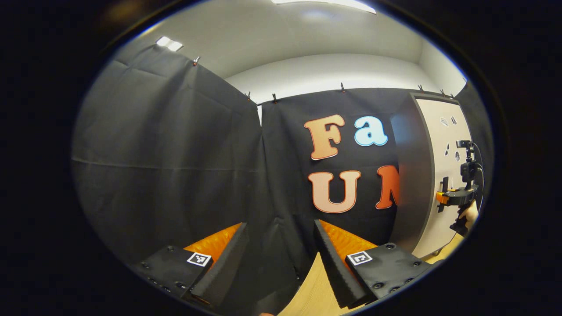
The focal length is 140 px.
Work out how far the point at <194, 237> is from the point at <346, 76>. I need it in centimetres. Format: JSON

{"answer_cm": 224.9}

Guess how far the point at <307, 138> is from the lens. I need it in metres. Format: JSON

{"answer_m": 0.928}

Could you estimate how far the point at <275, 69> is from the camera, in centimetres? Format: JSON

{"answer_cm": 186.4}

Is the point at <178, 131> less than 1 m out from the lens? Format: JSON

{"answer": true}

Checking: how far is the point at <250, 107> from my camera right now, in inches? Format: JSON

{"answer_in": 37.0}

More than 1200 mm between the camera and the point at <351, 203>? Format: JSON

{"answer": false}

